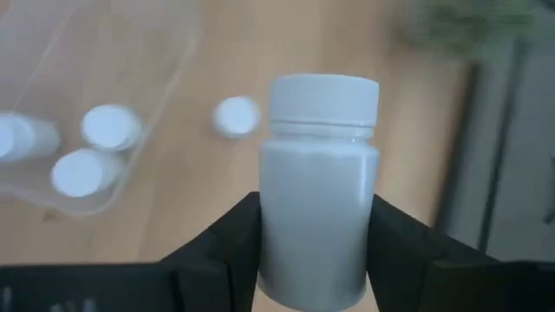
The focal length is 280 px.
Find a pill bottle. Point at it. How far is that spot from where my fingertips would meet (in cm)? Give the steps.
Where the fingertips would meet: pixel (305, 201), depth ≈ 10.9 cm
Pill bottle: pixel (320, 185), depth ≈ 8.0 cm
Forward = object depth - fingertip depth = 8.0 - 10.9 = -2.9 cm
Right of the fingertips ≈ 0.1 cm
Down from the fingertips ≈ -0.9 cm
Total distance = √(forward² + right² + down²) = √((-2.9)² + 0.1² + (-0.9)²) = 3.0 cm
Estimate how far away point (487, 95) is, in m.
0.39
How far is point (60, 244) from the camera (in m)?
0.29
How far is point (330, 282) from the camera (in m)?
0.08
